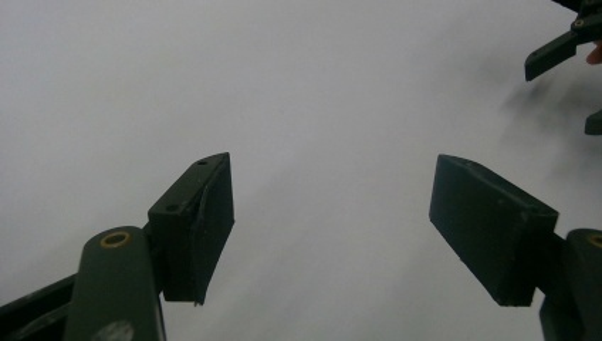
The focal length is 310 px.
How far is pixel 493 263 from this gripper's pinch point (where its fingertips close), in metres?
0.055

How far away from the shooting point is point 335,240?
189 millimetres

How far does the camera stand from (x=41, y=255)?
161mm

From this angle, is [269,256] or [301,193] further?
[301,193]

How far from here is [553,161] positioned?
0.838 ft

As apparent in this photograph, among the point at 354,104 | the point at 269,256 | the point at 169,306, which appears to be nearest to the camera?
the point at 169,306

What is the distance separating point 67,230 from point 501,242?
0.664 ft

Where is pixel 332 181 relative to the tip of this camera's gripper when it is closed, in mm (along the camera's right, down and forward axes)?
(12, 1, 99)

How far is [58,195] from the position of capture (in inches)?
7.02

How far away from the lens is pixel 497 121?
0.270 meters

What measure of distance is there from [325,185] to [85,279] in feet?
0.535

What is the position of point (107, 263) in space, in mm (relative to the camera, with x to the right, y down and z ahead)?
(-38, 19, 60)

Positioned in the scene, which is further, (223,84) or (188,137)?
(223,84)

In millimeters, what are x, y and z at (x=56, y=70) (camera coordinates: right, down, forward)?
(-179, -73, 224)

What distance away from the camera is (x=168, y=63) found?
0.244 metres

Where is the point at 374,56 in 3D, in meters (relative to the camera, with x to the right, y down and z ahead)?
(0.071, -0.108, 0.290)

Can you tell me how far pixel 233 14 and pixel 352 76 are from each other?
12.8cm

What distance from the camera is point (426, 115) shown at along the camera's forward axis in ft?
0.852

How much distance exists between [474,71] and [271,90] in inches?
8.11

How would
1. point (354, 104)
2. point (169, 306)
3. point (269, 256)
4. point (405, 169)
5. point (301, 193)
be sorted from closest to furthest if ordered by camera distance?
point (169, 306)
point (269, 256)
point (301, 193)
point (405, 169)
point (354, 104)

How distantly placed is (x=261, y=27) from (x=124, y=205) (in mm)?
198

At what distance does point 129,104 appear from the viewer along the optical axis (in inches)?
8.60

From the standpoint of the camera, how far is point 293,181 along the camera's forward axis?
0.678 feet

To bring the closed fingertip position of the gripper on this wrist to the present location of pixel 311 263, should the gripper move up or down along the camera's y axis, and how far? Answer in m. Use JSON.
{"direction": "down", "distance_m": 0.048}

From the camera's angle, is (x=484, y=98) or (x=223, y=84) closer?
(x=223, y=84)

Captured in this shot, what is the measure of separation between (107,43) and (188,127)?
0.358ft

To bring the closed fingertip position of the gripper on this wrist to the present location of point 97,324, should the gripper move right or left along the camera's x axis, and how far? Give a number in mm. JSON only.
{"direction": "left", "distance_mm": 42}
